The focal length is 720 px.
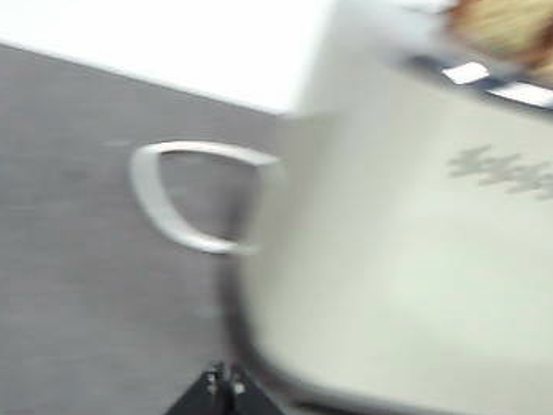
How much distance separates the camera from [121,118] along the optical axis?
666mm

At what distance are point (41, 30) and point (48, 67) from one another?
41 millimetres

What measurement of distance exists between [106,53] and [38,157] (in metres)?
0.261

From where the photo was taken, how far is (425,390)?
1.171 feet

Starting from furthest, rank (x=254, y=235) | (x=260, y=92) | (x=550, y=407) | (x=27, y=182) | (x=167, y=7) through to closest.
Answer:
(x=260, y=92) > (x=167, y=7) > (x=27, y=182) > (x=254, y=235) > (x=550, y=407)

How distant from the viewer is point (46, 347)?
344 millimetres

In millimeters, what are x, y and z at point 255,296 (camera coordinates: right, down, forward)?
(-11, 48, 382)

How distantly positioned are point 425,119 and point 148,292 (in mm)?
199

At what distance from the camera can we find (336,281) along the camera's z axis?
334 millimetres

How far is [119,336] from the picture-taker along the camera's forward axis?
1.218 ft

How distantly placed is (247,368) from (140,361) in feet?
0.196

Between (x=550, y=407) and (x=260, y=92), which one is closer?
(x=550, y=407)

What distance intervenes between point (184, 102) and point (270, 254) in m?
0.422

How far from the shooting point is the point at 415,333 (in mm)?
340

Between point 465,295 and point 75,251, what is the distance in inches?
9.10

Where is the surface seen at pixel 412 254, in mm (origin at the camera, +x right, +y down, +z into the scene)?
(60, 21, 321)

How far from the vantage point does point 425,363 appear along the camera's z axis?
34.9 centimetres

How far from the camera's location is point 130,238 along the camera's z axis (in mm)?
468

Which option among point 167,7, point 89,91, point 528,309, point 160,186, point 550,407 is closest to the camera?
point 528,309

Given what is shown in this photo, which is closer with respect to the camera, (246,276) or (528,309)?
(528,309)

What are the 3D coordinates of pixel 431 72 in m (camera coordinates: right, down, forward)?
(0.062, -0.054, 0.298)

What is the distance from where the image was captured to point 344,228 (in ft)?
1.072

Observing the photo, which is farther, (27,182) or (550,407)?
(27,182)
